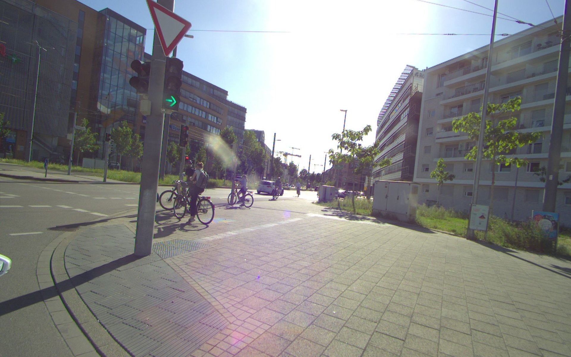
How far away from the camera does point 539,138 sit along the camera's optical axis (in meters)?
11.7

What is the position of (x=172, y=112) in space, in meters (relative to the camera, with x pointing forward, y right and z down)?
(4.75, -1.86, -1.15)

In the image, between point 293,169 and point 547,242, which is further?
point 293,169

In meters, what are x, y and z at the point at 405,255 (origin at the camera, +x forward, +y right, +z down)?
(6.71, 2.71, 1.53)

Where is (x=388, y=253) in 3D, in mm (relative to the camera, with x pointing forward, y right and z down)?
(6788, 2352, 1493)

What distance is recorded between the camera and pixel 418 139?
4751 cm

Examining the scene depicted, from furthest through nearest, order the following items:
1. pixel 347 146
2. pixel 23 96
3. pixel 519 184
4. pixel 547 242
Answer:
pixel 23 96, pixel 519 184, pixel 347 146, pixel 547 242

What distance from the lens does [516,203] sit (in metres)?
33.7

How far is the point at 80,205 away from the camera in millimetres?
9509

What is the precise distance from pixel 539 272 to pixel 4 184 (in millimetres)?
18238

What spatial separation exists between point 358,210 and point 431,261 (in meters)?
12.7

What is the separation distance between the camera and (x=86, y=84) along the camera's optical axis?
57.0 metres

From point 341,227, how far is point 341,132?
1229cm

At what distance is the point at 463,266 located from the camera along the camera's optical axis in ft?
20.7

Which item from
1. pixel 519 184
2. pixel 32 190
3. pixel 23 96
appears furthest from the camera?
pixel 23 96

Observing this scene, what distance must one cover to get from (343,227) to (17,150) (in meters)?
56.0

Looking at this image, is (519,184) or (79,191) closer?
(79,191)

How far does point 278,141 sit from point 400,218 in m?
40.4

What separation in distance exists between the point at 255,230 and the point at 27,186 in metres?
11.4

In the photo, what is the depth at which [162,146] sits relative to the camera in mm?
5096

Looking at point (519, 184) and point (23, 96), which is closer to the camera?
point (519, 184)

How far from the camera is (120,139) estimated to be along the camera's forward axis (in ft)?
133

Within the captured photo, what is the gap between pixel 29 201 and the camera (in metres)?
8.94
